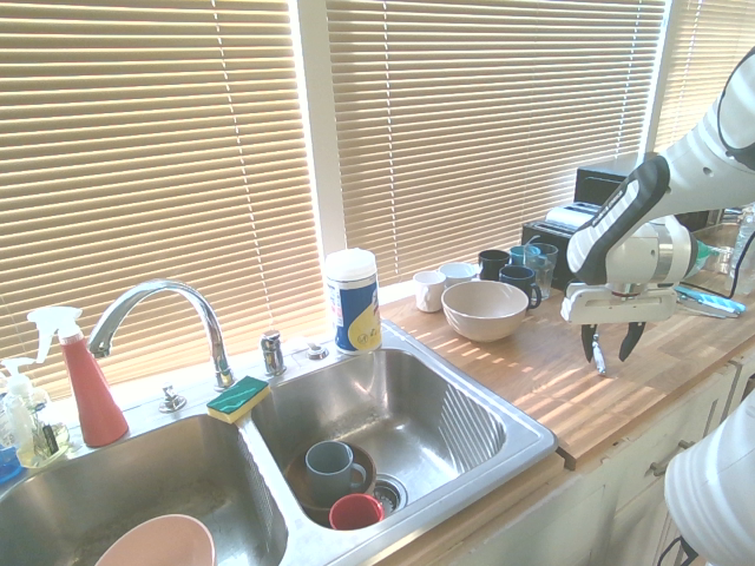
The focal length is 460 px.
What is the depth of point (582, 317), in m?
0.860
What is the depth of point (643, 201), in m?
0.565
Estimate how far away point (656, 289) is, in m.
0.814
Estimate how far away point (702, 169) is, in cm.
50.6
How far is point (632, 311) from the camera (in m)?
0.854
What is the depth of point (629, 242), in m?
0.686
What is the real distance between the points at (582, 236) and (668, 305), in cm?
28.7
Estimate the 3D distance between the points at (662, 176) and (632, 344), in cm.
45.9
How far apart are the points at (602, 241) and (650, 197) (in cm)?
10.6
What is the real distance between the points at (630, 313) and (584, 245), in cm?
25.0
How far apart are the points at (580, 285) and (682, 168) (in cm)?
34.7
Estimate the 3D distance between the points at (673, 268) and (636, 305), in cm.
18.3
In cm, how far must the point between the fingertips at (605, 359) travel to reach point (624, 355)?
3.6
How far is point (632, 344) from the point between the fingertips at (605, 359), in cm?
5.8
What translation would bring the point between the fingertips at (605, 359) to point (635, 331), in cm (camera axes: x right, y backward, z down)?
3.5, 4.3, -5.9
